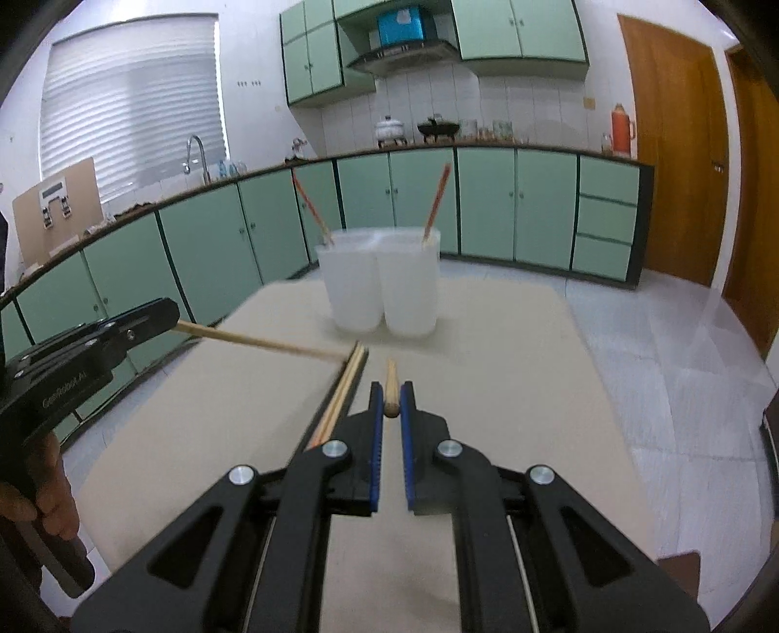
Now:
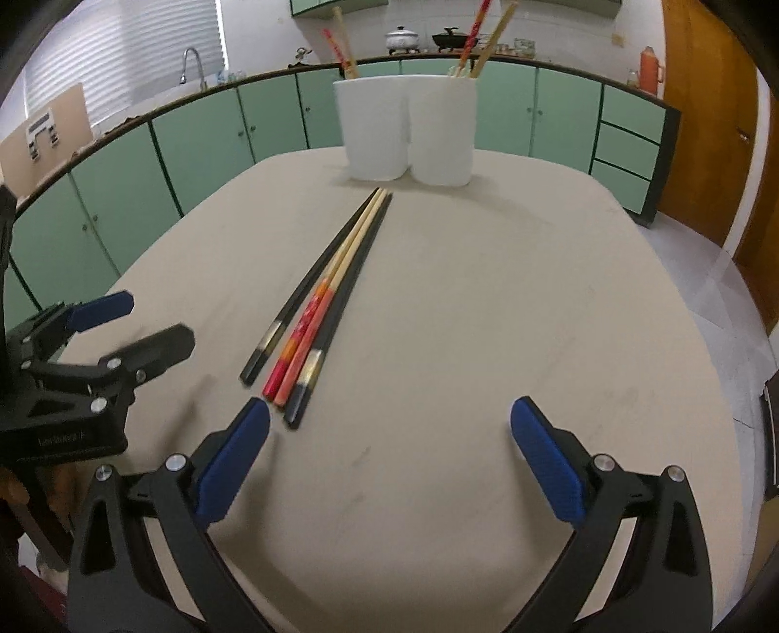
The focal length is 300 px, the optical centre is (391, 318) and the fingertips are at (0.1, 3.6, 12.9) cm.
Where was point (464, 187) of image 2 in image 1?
[431, 335]
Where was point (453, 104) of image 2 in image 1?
[415, 268]
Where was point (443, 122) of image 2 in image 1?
[408, 285]
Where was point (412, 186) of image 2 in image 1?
[386, 337]
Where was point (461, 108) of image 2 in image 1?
[422, 272]
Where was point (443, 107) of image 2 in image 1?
[408, 272]
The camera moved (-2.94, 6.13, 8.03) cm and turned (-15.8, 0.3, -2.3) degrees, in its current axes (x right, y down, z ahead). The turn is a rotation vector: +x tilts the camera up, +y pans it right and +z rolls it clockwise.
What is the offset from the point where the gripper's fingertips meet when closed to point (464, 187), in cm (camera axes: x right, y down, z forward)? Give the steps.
In image 1: (431, 335)
Lens distortion: too large to triangulate
Estimated depth ≈ 29.3 cm
Right of the camera ≈ 7.9 cm
Down from the camera ≈ -14.0 cm
From the fingertips = (right, down, depth) - fingertips = (7.9, -14.0, 29.3) - (0.1, 3.6, 12.9) = (7.8, -17.6, 16.4) cm
Would closing now pinch that exact spot? no
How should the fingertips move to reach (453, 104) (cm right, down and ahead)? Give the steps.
In image 1: (415, 268)
Lens distortion: too large to triangulate
Estimated depth ≈ 22.5 cm
Right of the camera ≈ 5.9 cm
Down from the camera ≈ -20.1 cm
From the fingertips = (right, down, depth) - fingertips = (5.9, -20.1, 22.5) - (0.1, 3.6, 12.9) = (5.8, -23.7, 9.6) cm
Would closing now pinch that exact spot? no
